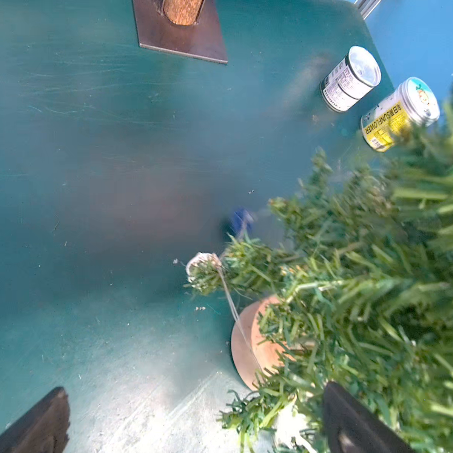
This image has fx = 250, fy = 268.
[INFO] the silver can located at [355, 76] grasp width (mm): 68
[INFO] the silver can located at [355, 76] camera depth (mm): 426
